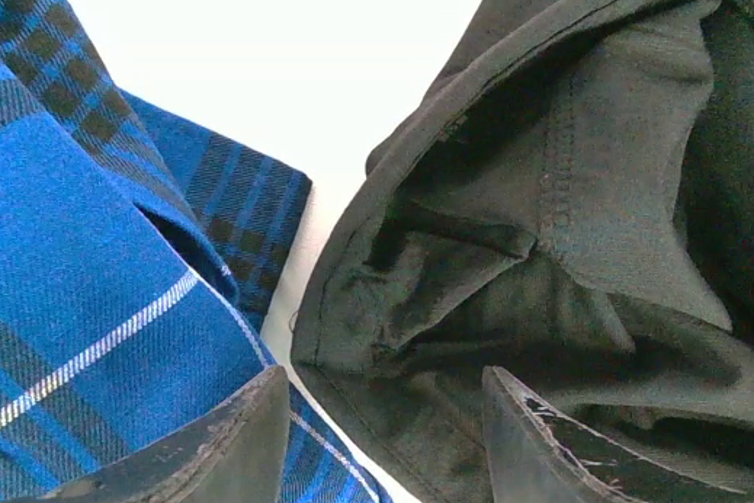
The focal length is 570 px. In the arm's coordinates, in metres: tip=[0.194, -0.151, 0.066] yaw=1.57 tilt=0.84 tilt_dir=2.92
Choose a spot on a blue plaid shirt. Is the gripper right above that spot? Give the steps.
Blue plaid shirt: pixel (108, 240)
Going straight down, the gripper lands at: (363, 367)
Error right in the image ~ -0.062 m
Error up in the image ~ 0.036 m
Image right, in the arm's axes = (cos(yaw), sin(yaw)) = (cos(1.57), sin(1.57)) = (0.001, 1.000)
Image up, in the arm's axes = (-sin(yaw), cos(yaw)) = (-1.000, 0.001)
Move = error right * image right + error up * image up = -0.062 * (0.001, 1.000) + 0.036 * (-1.000, 0.001) = (-0.036, -0.062) m
New position = tip + move = (0.194, -0.151) + (-0.036, -0.062) = (0.158, -0.213) m
Distance to move = sqrt((-0.036)**2 + (-0.062)**2) = 0.072 m
Lined up (within 0.02 m)? 0.072 >= 0.02, so no
